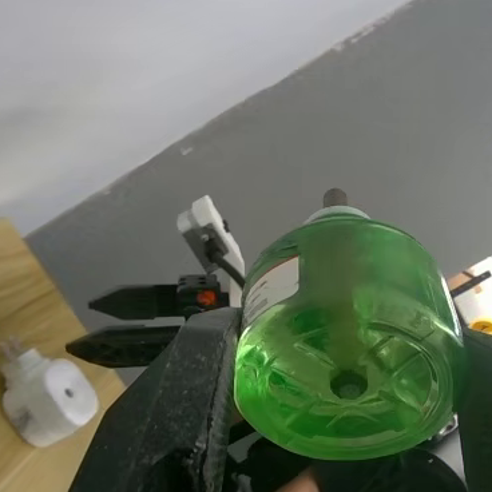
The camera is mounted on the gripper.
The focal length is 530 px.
Question: How far should the jaws open to grab the bare-wick green liquid bottle at (349, 371)?
Options: 0.065 m | 0.039 m
Answer: 0.039 m

Question: Please report the distance between the lens and the bare-wick green liquid bottle at (349, 371).
Options: 0.147 m | 0.097 m
Answer: 0.097 m

